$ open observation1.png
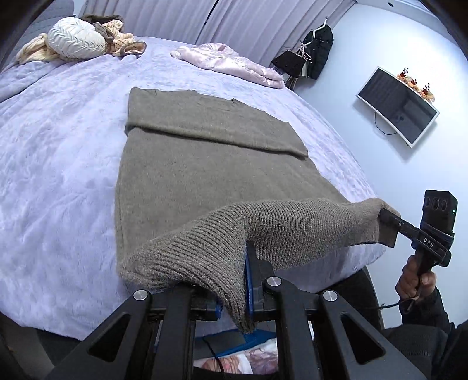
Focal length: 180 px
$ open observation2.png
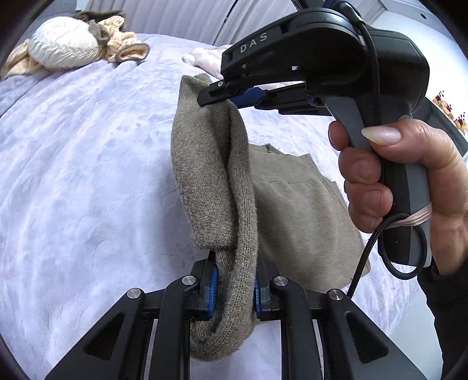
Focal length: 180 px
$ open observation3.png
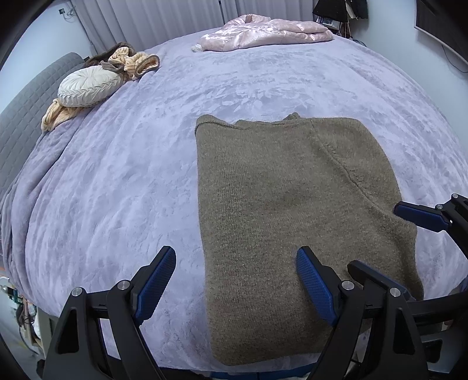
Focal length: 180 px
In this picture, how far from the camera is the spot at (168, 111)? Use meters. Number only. 0.342
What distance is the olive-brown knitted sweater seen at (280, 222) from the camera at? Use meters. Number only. 0.148
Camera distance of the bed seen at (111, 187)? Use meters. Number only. 0.257
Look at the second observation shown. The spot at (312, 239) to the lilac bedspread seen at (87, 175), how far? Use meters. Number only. 0.325
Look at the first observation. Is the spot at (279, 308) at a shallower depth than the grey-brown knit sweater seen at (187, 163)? Yes.
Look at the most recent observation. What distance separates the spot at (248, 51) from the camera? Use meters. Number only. 0.461
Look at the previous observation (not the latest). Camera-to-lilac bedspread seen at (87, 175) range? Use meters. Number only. 0.174
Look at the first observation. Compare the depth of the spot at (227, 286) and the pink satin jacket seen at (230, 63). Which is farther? pink satin jacket seen at (230, 63)
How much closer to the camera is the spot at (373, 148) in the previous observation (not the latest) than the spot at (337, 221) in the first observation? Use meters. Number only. 0.089
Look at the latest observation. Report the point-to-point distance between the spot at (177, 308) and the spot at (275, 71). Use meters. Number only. 0.494
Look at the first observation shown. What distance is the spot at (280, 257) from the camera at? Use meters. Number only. 0.139
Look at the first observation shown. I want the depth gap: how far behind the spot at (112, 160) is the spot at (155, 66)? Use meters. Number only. 0.289
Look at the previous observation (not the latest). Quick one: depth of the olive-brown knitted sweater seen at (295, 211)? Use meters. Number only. 0.271
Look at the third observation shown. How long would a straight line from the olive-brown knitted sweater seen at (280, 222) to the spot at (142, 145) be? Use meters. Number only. 0.287
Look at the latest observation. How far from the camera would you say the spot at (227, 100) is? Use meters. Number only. 0.315
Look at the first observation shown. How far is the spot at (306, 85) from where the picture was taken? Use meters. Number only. 1.797
